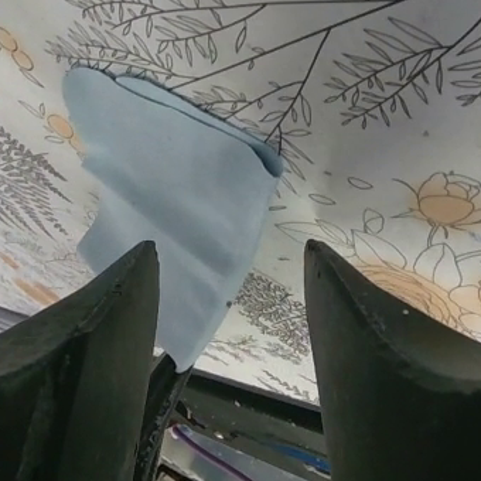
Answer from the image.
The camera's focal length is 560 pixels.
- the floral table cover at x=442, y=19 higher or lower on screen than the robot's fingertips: higher
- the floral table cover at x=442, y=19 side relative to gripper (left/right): right
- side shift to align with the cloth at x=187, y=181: left 1.3 cm
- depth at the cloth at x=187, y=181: 17.3 cm
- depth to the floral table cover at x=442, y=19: 9.4 cm
